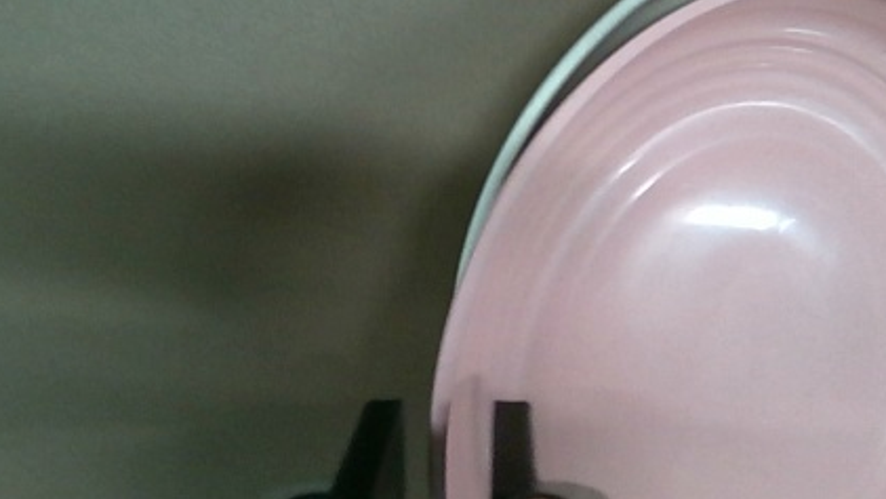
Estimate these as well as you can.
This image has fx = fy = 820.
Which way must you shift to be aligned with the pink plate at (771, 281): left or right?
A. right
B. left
A

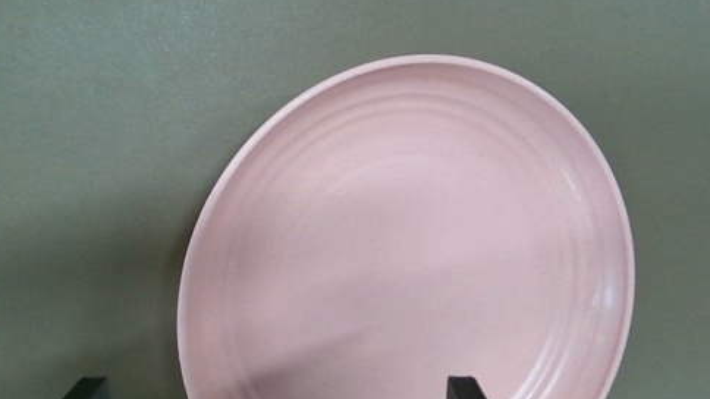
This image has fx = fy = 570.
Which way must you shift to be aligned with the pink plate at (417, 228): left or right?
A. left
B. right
B

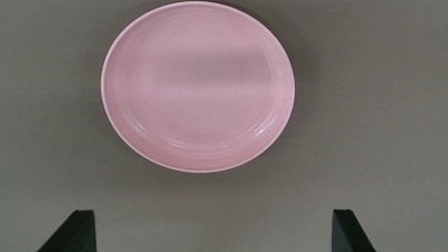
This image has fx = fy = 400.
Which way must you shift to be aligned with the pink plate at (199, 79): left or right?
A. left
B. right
A

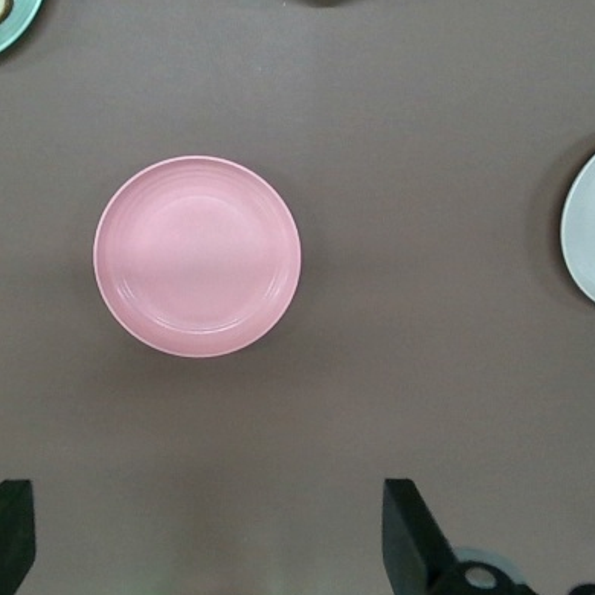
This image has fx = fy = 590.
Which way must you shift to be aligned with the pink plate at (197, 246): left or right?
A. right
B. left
B

